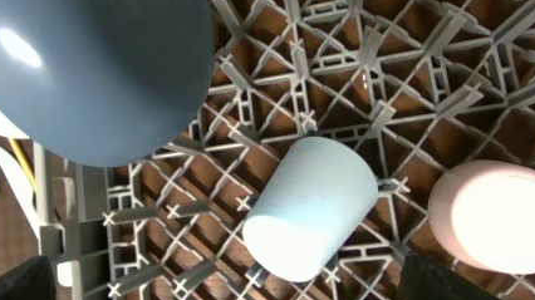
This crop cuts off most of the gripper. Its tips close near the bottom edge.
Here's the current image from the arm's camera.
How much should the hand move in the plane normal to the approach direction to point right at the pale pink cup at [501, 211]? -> 5.9 inches to the right, 2.2 inches down.
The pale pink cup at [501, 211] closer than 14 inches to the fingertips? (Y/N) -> Y.
